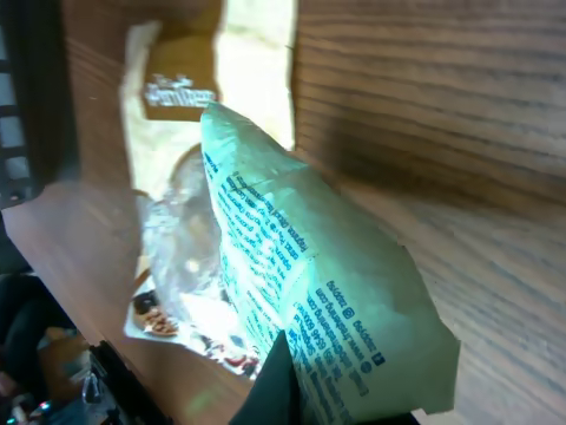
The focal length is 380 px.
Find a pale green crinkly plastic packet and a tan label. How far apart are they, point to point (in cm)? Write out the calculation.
Pale green crinkly plastic packet: pixel (323, 279), depth ≈ 7.7 cm
Tan label: pixel (179, 89), depth ≈ 21.3 cm
Difference across the image ≈ 11.8 cm
Depth difference = 21.3 - 7.7 = 13.6 cm
Distance = sqrt(difference across the image^2 + depth difference^2) = sqrt(11.8^2 + 13.6^2) = 18.0 cm
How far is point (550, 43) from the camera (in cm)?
11.8
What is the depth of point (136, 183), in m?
0.246
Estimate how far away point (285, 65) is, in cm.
17.7
